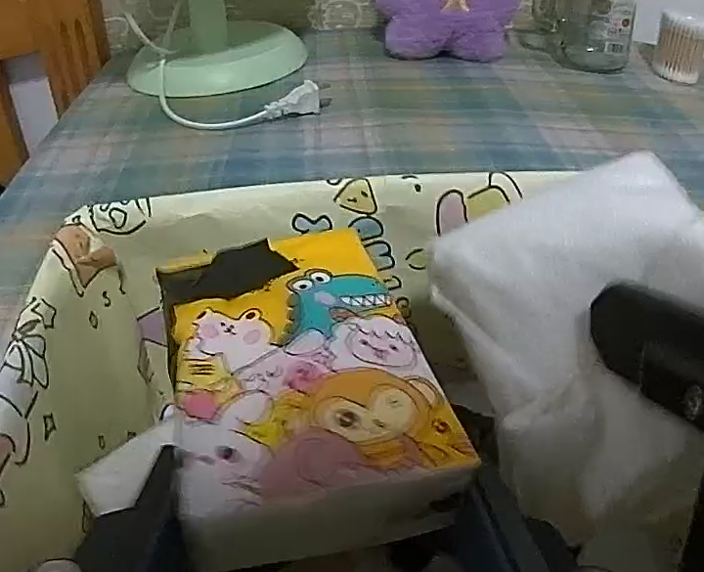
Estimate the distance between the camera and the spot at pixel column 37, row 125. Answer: Approximately 66 cm.
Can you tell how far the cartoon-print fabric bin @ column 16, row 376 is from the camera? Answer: Approximately 12 cm.
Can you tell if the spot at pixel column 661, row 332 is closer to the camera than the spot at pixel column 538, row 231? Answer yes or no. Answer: Yes.
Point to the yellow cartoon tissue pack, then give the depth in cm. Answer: column 309, row 376, 11 cm
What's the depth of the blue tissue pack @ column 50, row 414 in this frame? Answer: The camera can't see the blue tissue pack from here.
